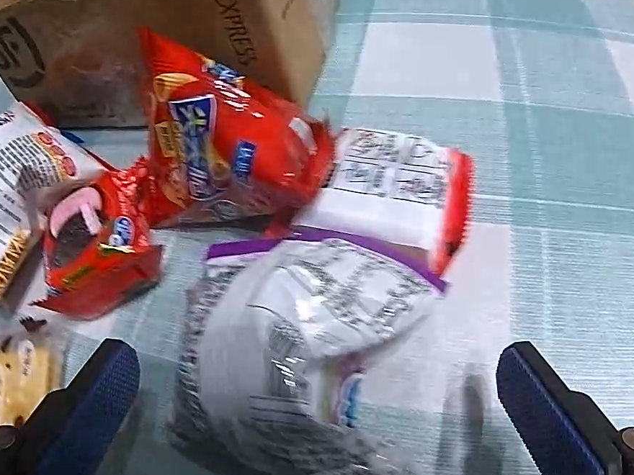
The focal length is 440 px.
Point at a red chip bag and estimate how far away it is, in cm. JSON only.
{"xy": [217, 143], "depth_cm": 16.0}
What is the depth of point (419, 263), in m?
0.148
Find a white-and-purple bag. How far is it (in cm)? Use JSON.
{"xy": [307, 344], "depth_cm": 11.8}
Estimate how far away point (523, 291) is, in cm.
15.9
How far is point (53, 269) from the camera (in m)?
0.169
